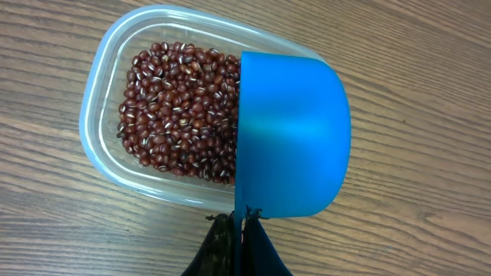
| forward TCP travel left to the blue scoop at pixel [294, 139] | 2.8cm |
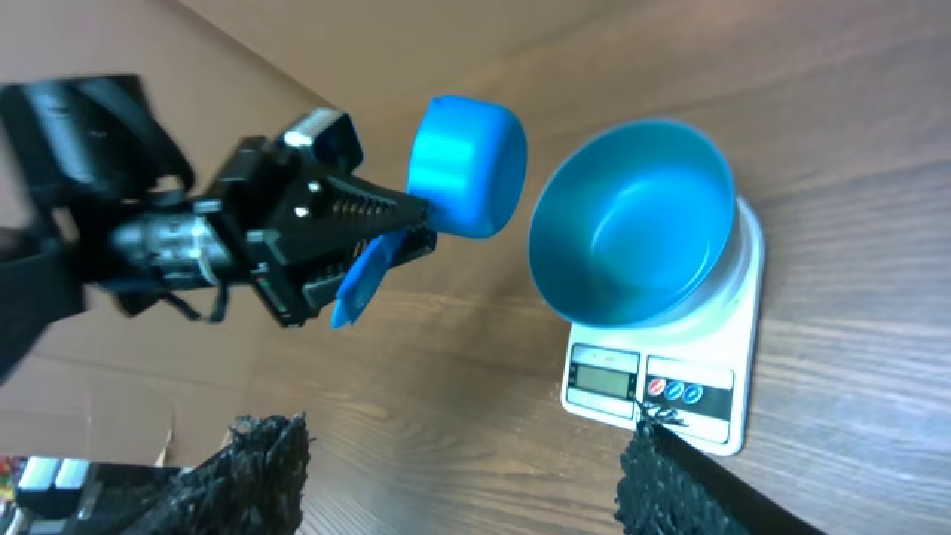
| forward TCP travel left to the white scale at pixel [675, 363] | 24.4cm |
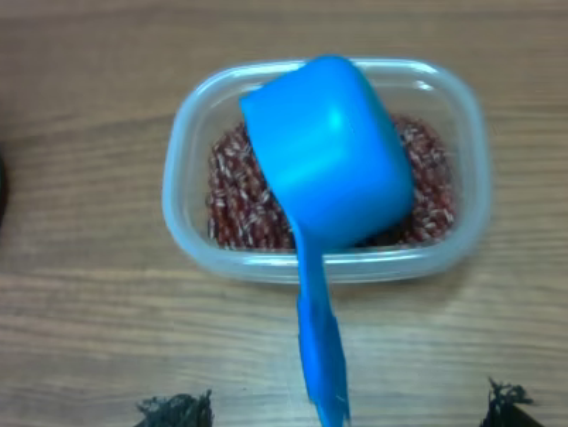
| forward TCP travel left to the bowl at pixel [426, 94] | 18.6cm |
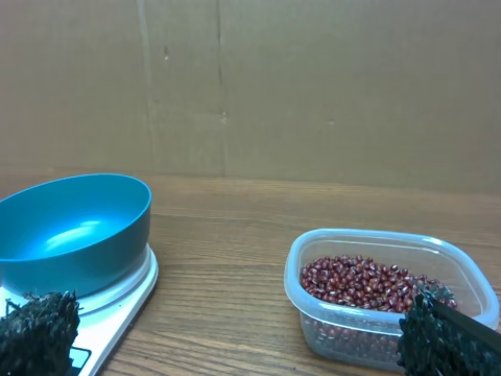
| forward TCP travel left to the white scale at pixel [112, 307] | 17.1cm |
